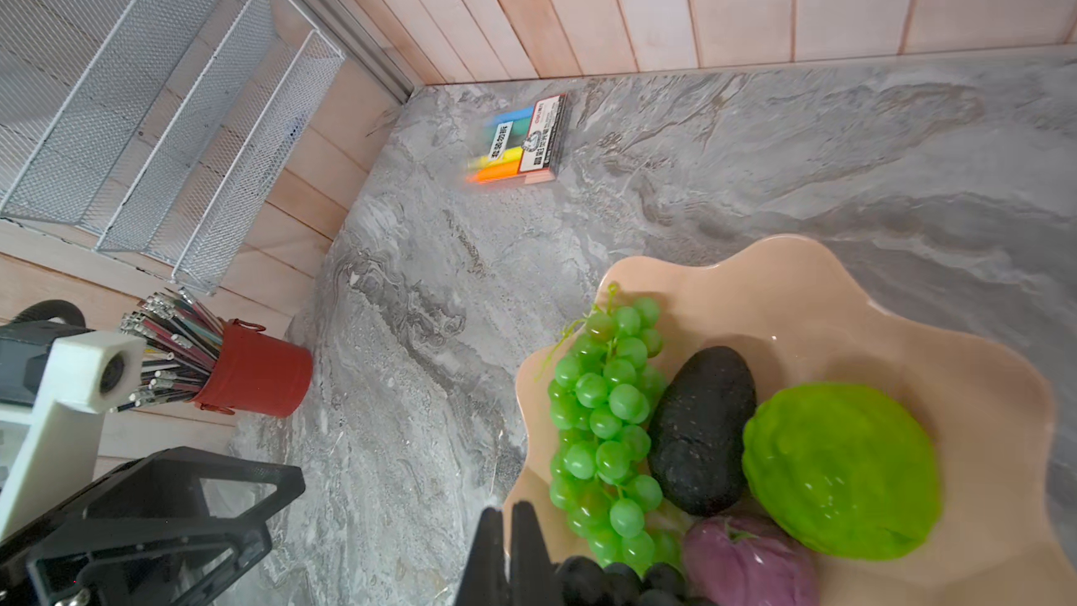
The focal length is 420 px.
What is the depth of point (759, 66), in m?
0.351
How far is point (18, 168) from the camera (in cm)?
43.1
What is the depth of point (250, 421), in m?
0.605
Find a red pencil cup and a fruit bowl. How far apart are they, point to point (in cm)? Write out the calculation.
Red pencil cup: pixel (263, 369), depth ≈ 51.0 cm
Fruit bowl: pixel (985, 599), depth ≈ 16.8 cm
Offset across the image ≈ 49.1 cm
Depth offset = 51.0 − 16.8 = 34.2 cm
Straight-line distance = √(offset across the image² + depth offset²) = √(49.1² + 34.2²) = 59.8 cm
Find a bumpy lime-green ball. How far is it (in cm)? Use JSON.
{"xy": [840, 467], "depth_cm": 17.4}
